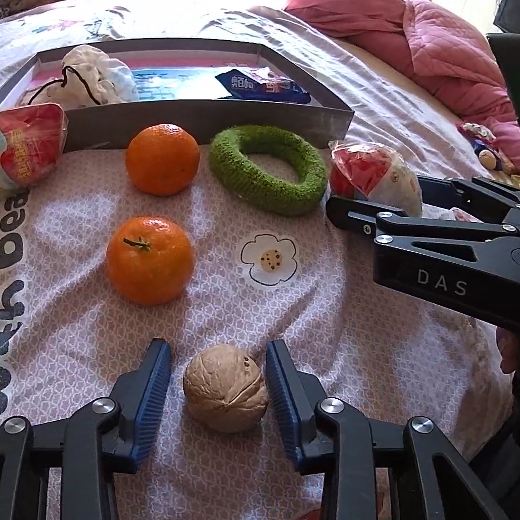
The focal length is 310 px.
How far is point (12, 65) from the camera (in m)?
0.28
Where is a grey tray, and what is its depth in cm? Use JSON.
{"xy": [206, 118], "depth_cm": 19.2}
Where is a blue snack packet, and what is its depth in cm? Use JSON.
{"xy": [265, 85], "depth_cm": 22.4}
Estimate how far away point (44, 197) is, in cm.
15.4
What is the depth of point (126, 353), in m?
0.12
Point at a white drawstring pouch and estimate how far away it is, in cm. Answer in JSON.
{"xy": [95, 75], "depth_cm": 17.9}
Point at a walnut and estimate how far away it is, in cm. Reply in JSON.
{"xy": [226, 396], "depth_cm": 8.8}
